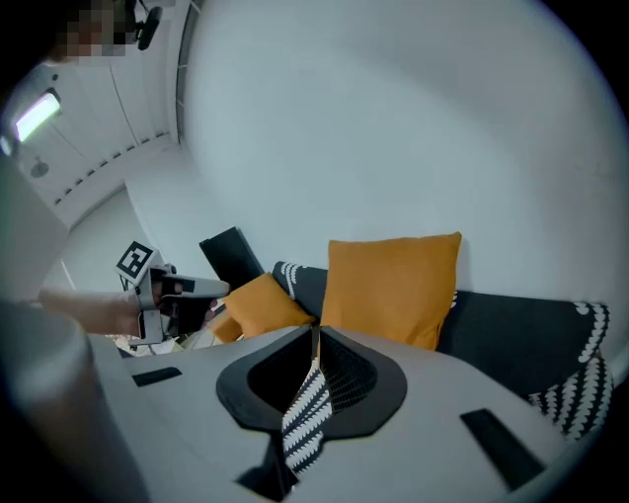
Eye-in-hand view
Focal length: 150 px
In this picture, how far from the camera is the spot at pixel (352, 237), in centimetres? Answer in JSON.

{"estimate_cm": 48.8}

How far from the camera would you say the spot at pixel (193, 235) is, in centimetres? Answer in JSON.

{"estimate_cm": 176.9}

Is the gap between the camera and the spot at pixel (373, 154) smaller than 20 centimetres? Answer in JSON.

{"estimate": false}

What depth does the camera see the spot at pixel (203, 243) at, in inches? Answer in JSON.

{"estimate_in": 47.3}

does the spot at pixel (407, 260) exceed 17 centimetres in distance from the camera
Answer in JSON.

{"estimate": true}

